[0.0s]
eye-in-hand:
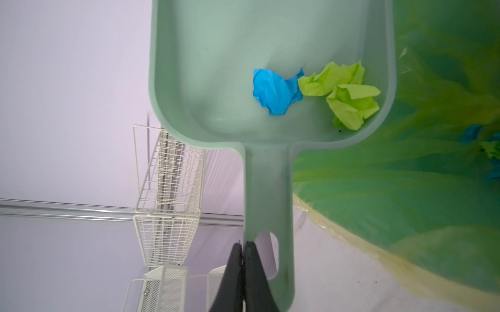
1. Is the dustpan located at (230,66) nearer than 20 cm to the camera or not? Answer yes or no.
yes
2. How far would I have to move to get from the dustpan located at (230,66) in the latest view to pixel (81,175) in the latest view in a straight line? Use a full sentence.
distance from the dustpan located at (230,66) in the latest view to pixel (81,175) in the latest view is roughly 49.4 cm
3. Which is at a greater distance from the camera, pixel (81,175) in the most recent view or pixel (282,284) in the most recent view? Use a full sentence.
Of pixel (81,175) in the most recent view and pixel (282,284) in the most recent view, the more remote from the camera is pixel (81,175) in the most recent view.
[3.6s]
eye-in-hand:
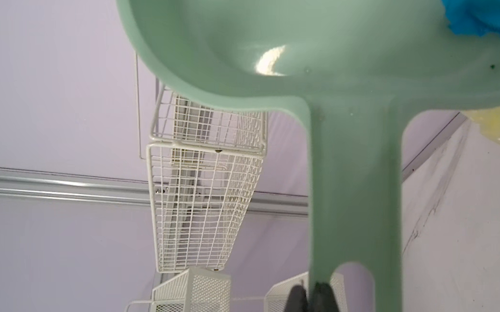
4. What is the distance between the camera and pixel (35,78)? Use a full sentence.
In this image, the depth of pixel (35,78) is roughly 44.1 cm.
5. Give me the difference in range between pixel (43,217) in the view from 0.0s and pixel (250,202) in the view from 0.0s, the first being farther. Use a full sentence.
From the viewpoint, pixel (43,217) in the view from 0.0s is farther than pixel (250,202) in the view from 0.0s by approximately 40.4 cm.
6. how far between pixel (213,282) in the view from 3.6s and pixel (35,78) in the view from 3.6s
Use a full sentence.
Pixel (213,282) in the view from 3.6s and pixel (35,78) in the view from 3.6s sit about 31.8 cm from each other.
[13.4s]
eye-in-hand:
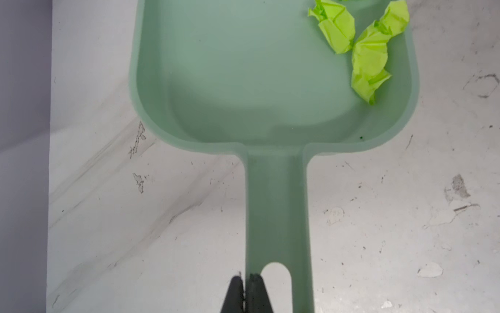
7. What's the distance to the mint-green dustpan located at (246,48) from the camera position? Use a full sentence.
Seen from the camera, the mint-green dustpan located at (246,48) lies at a depth of 15.0 cm.
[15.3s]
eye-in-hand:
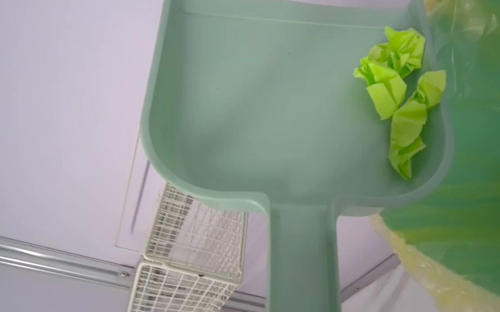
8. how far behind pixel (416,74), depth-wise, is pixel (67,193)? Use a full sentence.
Measured from the camera, pixel (67,193) sits behind pixel (416,74) by 30.4 cm.
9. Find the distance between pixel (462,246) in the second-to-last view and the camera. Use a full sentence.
The image puts pixel (462,246) in the second-to-last view at a depth of 20.7 cm.
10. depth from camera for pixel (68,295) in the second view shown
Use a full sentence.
The distance between the lens and pixel (68,295) in the second view shown is 55.4 cm.
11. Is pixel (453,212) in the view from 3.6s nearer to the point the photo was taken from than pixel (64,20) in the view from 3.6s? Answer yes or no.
no
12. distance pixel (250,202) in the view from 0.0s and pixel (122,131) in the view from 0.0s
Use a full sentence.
Taking depth into account, pixel (250,202) in the view from 0.0s and pixel (122,131) in the view from 0.0s are 36.1 cm apart.
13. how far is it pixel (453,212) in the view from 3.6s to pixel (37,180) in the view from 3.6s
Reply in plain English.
Straight-line distance, pixel (453,212) in the view from 3.6s to pixel (37,180) in the view from 3.6s: 65.7 cm.
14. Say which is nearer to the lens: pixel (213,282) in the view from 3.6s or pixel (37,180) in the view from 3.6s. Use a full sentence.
Checking pixel (213,282) in the view from 3.6s against pixel (37,180) in the view from 3.6s, the one with less depth is pixel (213,282) in the view from 3.6s.
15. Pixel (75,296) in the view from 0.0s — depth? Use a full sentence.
In camera coordinates, pixel (75,296) in the view from 0.0s has a depth of 42.7 cm.
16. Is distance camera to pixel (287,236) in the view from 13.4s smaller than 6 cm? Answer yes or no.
no
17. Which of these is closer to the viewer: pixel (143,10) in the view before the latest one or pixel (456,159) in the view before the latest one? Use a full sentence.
Of the two, pixel (143,10) in the view before the latest one and pixel (456,159) in the view before the latest one, the one nearest the camera is pixel (143,10) in the view before the latest one.
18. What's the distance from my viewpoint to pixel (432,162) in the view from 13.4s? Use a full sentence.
The z-distance from the camera to pixel (432,162) in the view from 13.4s is 22.1 cm.
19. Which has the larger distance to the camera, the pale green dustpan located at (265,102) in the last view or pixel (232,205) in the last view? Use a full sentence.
In terms of distance to the camera, between the pale green dustpan located at (265,102) in the last view and pixel (232,205) in the last view the larger belongs to the pale green dustpan located at (265,102) in the last view.
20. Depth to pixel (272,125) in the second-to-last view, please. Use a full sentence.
The camera sees pixel (272,125) in the second-to-last view at a depth of 14.5 cm.
